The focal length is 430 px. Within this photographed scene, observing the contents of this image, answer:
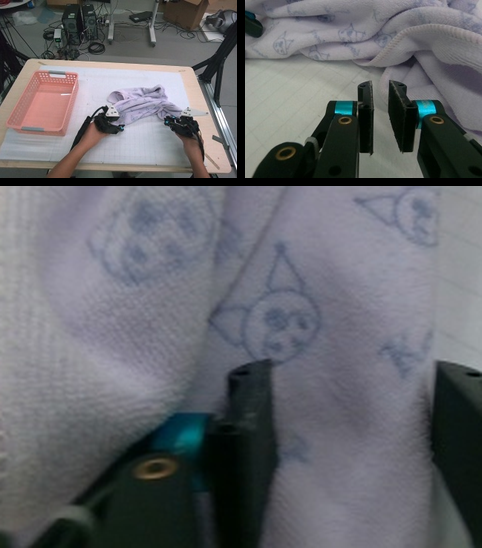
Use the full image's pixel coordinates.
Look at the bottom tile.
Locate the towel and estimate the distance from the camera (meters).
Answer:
[328,336], 0.096 meters

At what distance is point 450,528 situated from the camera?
0.297ft

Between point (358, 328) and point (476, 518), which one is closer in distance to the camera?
point (476, 518)

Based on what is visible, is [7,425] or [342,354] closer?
[7,425]

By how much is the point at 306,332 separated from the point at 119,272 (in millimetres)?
40

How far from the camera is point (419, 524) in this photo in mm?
81

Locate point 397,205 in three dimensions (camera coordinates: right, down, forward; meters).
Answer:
(0.037, -0.038, 0.098)

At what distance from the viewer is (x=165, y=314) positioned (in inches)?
3.26

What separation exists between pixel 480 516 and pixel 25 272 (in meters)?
0.087

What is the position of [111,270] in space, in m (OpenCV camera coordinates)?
(-0.022, -0.017, 0.080)

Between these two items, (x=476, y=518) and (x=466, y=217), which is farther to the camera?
(x=466, y=217)

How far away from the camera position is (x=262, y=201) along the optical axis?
0.099 meters

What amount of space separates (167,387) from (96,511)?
24 mm

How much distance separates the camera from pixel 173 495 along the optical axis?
6.4cm

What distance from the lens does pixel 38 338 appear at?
75 millimetres

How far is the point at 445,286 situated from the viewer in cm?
13.3

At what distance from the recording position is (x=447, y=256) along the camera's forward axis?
13.9 centimetres
